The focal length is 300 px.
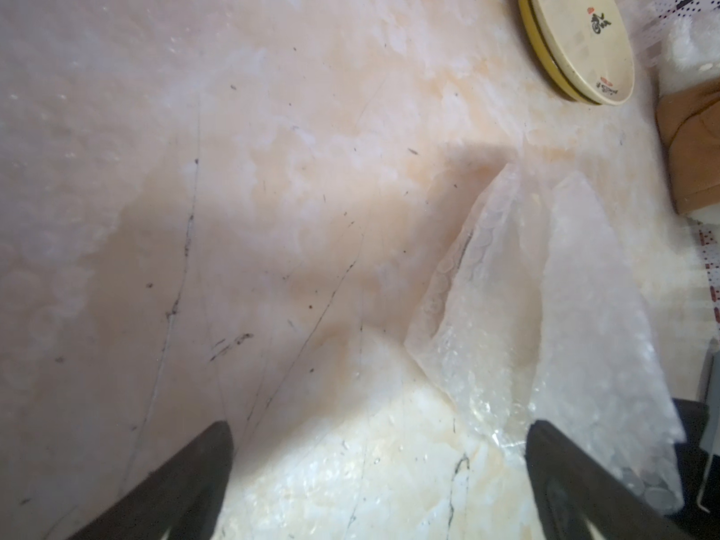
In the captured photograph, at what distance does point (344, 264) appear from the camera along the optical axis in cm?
14.4

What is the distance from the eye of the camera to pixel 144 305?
0.108 metres

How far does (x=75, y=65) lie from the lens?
107 millimetres

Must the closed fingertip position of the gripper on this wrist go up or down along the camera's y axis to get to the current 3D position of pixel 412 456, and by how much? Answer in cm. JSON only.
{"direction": "down", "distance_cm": 3.6}

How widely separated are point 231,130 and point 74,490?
0.406 ft

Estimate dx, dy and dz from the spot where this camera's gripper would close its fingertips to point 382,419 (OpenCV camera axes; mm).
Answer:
(5, 17, 48)

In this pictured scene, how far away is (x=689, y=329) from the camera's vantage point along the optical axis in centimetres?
33.1

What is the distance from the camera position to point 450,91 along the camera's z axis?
19.0 cm

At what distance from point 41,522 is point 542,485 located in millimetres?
144

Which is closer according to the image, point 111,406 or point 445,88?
point 111,406

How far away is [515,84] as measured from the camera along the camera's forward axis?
223mm

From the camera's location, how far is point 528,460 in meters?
0.093

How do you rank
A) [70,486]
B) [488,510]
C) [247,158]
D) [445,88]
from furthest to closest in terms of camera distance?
[445,88], [488,510], [247,158], [70,486]

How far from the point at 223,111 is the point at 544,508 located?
0.171m

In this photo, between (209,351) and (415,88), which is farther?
(415,88)

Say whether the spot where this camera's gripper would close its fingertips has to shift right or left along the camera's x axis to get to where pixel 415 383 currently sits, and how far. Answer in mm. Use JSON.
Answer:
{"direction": "right", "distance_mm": 23}

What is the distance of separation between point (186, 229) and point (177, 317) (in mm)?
30

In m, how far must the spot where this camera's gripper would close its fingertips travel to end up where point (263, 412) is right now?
0.050

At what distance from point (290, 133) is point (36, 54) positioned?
0.268ft

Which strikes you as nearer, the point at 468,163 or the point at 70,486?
the point at 70,486

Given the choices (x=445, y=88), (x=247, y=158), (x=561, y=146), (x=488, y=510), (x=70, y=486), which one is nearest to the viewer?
(x=70, y=486)

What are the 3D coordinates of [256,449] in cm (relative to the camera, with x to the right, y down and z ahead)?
(-3.9, 6.4, 11.9)

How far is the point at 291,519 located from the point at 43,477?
0.079 m

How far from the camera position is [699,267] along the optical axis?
1.214 ft

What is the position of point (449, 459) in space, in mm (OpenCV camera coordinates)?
(48, 94, 158)

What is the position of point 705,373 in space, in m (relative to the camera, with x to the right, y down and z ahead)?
(0.415, 0.116, 0.339)

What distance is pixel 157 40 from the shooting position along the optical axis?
4.68 inches
